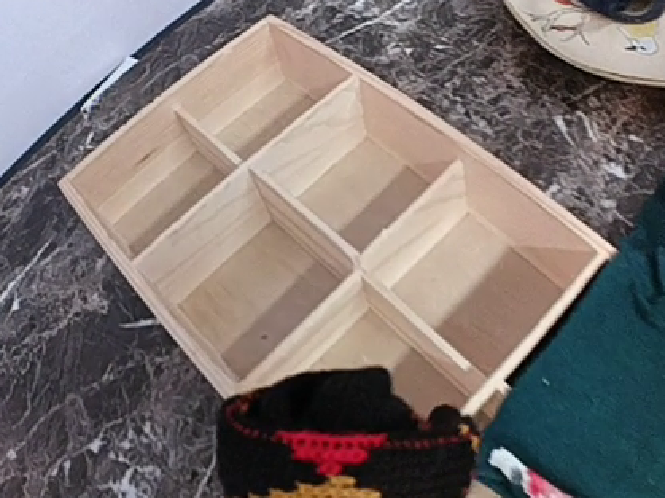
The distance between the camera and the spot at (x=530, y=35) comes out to 34.5 cm.
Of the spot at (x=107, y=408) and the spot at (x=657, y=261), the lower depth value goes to the spot at (x=657, y=261).
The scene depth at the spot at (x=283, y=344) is 22.7 cm.
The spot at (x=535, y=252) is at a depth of 25.8 cm.
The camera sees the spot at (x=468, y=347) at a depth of 25.6 cm.
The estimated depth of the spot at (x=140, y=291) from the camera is 23.6 cm.
